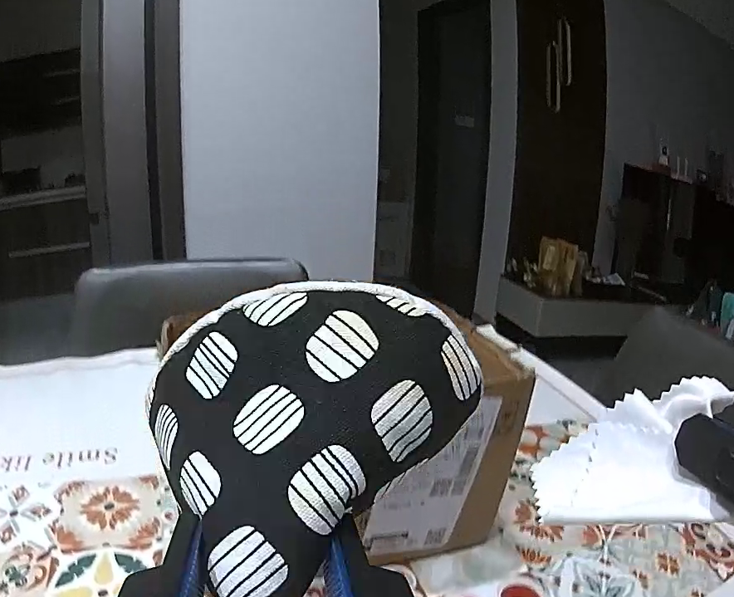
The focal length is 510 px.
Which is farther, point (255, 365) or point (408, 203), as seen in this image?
point (408, 203)

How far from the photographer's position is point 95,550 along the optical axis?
1.012 ft

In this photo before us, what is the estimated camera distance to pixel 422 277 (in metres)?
3.787

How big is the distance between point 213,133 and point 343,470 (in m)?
1.418

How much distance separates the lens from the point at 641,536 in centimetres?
38.4

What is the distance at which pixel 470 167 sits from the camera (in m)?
3.078

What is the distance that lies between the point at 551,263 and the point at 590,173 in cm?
71.6

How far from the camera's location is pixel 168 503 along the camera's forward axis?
37.6 cm

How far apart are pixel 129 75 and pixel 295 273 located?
1053mm

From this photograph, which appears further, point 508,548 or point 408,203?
point 408,203

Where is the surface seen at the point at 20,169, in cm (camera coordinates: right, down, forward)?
(-226.6, -100.4, 283.4)

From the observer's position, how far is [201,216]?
1413 mm

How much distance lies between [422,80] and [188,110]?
2.563 metres

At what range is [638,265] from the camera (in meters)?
2.722

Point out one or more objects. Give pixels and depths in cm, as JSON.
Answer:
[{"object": "spotted oven mitt", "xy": [312, 433], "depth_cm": 10.7}]

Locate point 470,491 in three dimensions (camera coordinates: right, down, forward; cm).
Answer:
(7.6, 13.1, 33.5)

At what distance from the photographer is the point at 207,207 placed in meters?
1.411

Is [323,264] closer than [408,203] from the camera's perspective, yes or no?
Yes
